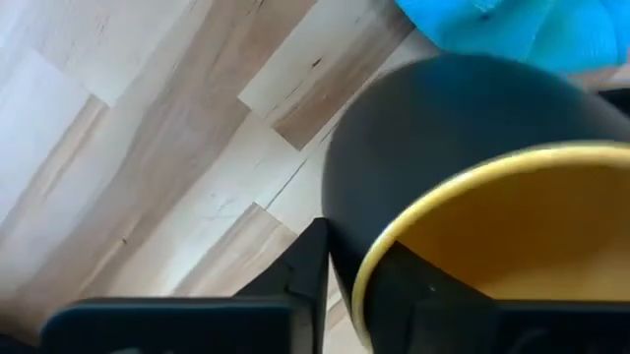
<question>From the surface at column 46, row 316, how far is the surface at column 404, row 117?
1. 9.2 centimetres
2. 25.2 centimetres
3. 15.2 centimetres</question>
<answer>2</answer>
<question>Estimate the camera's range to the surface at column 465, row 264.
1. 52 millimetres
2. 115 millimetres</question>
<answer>2</answer>
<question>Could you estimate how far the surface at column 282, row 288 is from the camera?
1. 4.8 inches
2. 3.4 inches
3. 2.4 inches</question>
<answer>3</answer>
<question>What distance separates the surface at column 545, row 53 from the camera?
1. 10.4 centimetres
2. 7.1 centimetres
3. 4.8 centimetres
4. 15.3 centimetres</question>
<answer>4</answer>
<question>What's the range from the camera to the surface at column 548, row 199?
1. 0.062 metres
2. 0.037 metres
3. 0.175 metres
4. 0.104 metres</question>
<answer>4</answer>
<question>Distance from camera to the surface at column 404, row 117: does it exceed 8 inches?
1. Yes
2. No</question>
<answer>2</answer>
